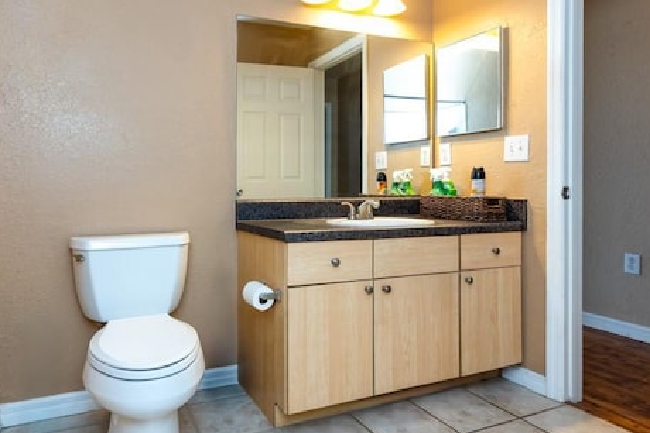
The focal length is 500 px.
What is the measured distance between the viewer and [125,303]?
175 cm

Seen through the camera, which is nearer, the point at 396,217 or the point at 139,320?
the point at 139,320

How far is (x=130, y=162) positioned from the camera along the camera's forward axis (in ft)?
6.41

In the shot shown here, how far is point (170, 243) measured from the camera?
5.93ft

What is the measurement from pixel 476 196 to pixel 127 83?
1.55 metres

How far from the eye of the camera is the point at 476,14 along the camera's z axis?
7.83 feet

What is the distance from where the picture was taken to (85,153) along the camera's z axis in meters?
1.88

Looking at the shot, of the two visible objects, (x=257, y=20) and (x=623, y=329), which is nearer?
(x=257, y=20)

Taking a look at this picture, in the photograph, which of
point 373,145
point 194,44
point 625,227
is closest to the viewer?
point 194,44

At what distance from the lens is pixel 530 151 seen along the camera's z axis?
2.12 meters

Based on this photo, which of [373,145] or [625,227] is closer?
[373,145]

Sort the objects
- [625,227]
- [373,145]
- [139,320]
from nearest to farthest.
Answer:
[139,320] → [373,145] → [625,227]

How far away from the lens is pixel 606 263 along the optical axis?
10.3 feet

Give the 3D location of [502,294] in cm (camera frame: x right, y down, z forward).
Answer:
(75, 33, 214)

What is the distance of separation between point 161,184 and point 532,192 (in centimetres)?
154

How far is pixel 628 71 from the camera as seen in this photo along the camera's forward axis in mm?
2974

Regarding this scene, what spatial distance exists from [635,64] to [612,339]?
5.19 ft

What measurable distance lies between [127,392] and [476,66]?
6.59 feet

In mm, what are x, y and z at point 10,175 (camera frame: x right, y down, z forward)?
(-1158, -151, 1764)

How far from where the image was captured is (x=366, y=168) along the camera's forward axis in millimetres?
2517

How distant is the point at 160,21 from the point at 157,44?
0.30ft

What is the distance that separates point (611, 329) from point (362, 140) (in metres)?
1.98

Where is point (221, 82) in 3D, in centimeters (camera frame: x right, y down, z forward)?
(-45, -57, 212)
